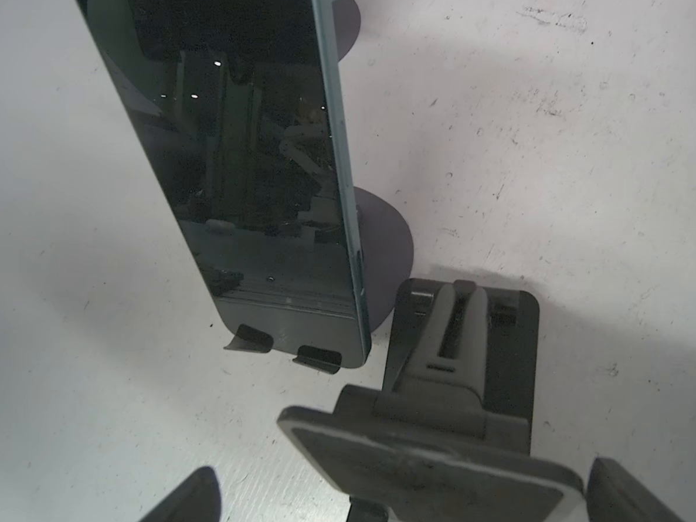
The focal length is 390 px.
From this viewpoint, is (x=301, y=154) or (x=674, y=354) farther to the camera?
(x=674, y=354)

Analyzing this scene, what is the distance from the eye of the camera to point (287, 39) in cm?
9.5

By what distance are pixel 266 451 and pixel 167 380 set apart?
0.073 m

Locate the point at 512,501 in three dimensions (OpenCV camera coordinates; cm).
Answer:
(3.7, 5.1, 8.4)

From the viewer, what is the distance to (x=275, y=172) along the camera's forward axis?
0.118 metres

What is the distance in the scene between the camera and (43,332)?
0.896 feet

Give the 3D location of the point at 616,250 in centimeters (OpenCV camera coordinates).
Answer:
(13.1, -0.5, 17.7)

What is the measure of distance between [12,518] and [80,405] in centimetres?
6.4

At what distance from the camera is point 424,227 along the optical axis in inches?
8.33

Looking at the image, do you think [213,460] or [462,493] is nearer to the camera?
[462,493]

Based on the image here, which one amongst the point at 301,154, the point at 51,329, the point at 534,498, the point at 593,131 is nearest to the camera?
the point at 534,498

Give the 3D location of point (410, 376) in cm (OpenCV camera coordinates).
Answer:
(2.0, 3.2, 11.5)

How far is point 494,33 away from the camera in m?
0.234

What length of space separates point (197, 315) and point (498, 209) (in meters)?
0.182

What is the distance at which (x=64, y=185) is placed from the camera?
309 mm

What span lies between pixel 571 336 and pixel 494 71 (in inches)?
5.91

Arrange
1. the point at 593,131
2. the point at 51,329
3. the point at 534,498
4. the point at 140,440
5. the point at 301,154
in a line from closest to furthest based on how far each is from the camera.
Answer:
the point at 534,498 → the point at 301,154 → the point at 593,131 → the point at 140,440 → the point at 51,329

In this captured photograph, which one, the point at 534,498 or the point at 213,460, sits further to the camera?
the point at 213,460

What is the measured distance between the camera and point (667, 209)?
0.574 feet

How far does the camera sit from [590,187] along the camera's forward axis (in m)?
0.190

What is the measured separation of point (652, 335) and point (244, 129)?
18.5cm

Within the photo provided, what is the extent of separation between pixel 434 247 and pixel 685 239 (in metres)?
0.118

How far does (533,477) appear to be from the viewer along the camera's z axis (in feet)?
0.240
